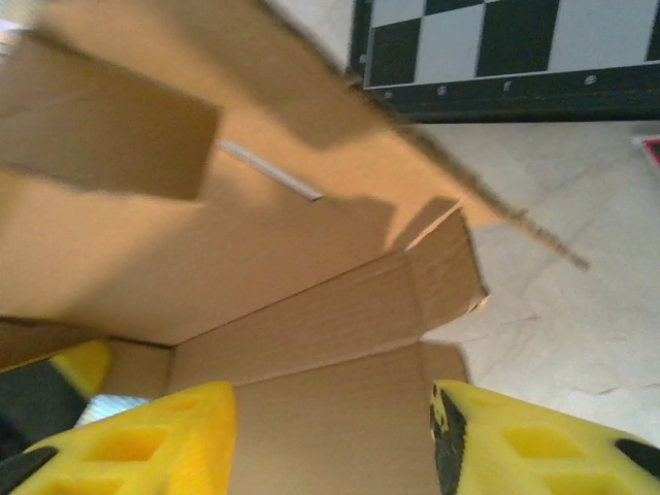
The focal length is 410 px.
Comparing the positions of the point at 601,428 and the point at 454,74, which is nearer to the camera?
the point at 601,428

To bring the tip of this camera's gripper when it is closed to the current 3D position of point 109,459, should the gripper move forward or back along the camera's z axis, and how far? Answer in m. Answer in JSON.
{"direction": "back", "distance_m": 0.024}

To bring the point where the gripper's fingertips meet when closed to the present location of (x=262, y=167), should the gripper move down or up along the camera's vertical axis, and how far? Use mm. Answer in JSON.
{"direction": "up", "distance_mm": 60}

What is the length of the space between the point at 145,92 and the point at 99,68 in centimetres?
1.0

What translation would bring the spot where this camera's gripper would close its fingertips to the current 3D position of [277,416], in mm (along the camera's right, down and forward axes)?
(-26, 50, 113)

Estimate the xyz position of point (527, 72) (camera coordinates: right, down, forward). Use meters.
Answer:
(0.107, -0.093, 0.213)

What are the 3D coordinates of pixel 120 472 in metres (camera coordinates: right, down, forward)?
(-0.030, 0.032, 0.058)

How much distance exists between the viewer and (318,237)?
0.524 ft

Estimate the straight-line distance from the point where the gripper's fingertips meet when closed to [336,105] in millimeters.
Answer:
71

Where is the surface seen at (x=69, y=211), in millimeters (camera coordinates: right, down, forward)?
(-91, -13, 144)

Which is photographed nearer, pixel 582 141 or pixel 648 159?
pixel 648 159

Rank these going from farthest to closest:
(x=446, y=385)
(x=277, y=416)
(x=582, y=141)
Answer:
1. (x=582, y=141)
2. (x=277, y=416)
3. (x=446, y=385)

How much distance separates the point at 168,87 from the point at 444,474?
106 millimetres

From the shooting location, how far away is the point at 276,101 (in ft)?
0.33

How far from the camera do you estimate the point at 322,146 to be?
0.12 metres

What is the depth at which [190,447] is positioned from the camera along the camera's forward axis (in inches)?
2.61

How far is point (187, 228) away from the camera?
15.4 cm

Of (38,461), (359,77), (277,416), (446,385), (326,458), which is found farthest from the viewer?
(359,77)

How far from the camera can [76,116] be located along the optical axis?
0.09m

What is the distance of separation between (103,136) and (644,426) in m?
0.29

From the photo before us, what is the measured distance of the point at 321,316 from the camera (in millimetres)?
195

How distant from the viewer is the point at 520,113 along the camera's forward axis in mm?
225

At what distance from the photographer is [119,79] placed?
0.09 meters

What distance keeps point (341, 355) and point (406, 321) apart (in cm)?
3.8

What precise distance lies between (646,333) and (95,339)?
0.33 meters

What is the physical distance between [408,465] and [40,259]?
0.566 feet

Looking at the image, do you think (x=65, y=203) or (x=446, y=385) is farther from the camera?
(x=65, y=203)
